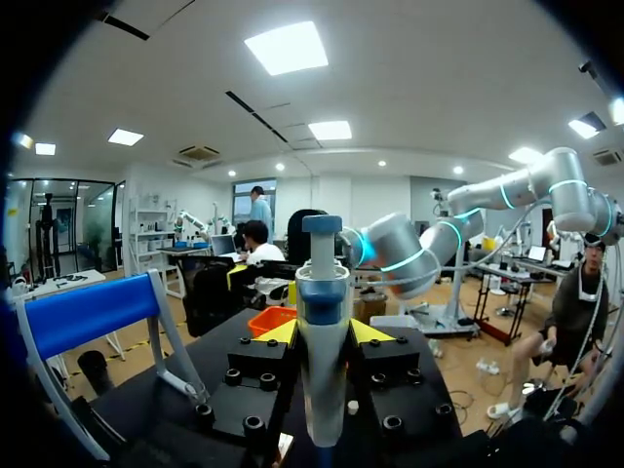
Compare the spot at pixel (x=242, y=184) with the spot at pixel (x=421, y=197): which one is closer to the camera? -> the spot at pixel (x=421, y=197)
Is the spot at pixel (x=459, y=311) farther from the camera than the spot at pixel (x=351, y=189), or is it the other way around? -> the spot at pixel (x=351, y=189)
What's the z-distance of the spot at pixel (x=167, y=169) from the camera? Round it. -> roughly 364cm
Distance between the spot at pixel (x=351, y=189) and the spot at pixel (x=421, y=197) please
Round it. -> roughly 189cm
